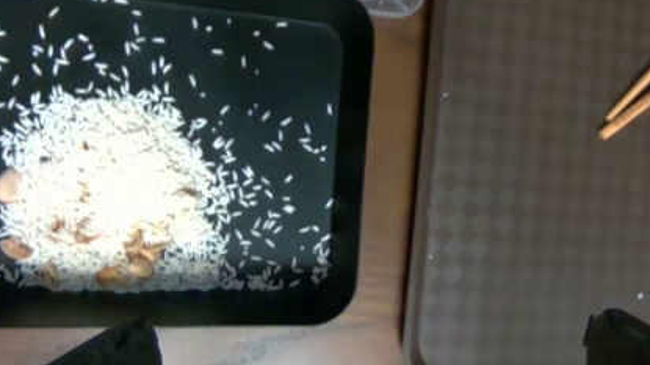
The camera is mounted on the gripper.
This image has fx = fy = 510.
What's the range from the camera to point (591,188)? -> 35.1 cm
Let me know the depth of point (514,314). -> 34.5 cm
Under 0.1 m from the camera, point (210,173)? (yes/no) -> no
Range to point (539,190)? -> 34.5 cm
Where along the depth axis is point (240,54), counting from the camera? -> 30.8 cm
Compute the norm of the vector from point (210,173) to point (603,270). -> 28.3 cm
